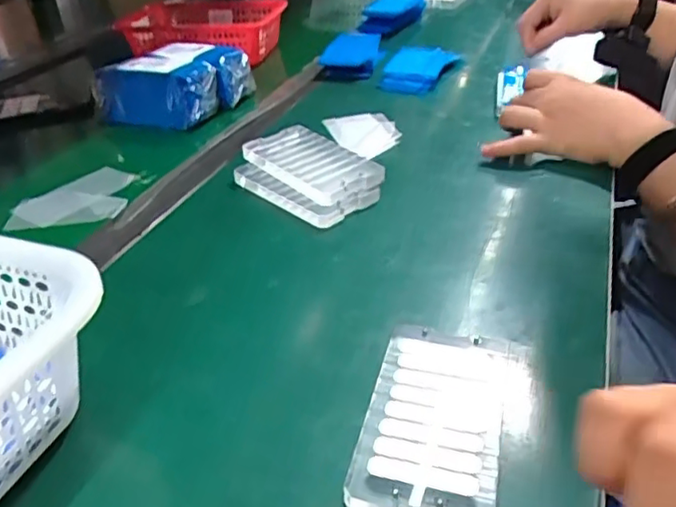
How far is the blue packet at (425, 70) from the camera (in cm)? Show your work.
Edge pixels: (379, 86), (460, 57)
Physical size ≈ 11.0 cm
Apparent size = √((460 − 379)² + (86 − 57)²) = 86 px
Focal length ≈ 610 px
Depth = focal length × physical size ÷ apparent size = 610 × 11.0 ÷ 86 = 78.0 cm
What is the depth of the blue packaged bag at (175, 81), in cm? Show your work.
Edge pixels: (100, 108), (250, 66)
Physical size ≈ 18.3 cm
Apparent size = √((250 − 100)² + (108 − 66)²) = 156 px
Depth = focal length × physical size ÷ apparent size = 610 × 18.3 ÷ 156 = 71.6 cm
